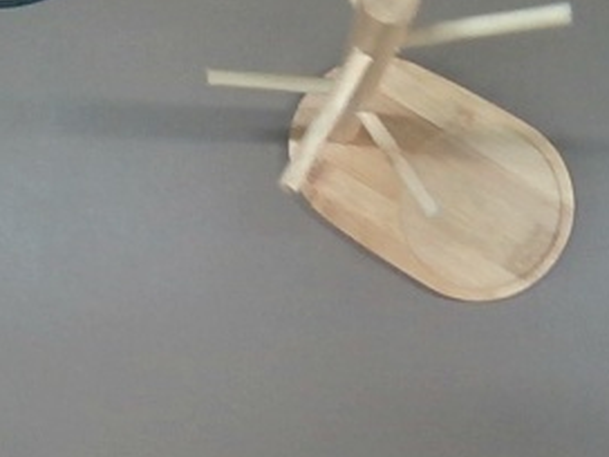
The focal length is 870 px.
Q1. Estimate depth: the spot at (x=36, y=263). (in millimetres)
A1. approx. 645 millimetres

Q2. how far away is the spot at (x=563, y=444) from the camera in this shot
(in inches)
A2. approx. 25.5 inches

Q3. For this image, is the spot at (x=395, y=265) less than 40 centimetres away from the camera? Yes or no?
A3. no

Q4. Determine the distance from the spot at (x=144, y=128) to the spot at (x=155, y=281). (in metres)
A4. approx. 0.112 metres

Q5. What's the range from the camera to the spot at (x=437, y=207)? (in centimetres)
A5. approx. 60.7 centimetres

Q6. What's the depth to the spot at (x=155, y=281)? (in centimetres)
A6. approx. 64.7 centimetres

